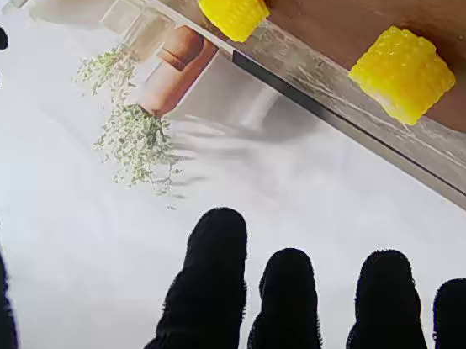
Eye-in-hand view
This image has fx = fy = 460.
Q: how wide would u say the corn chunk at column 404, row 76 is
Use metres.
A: 0.044 metres
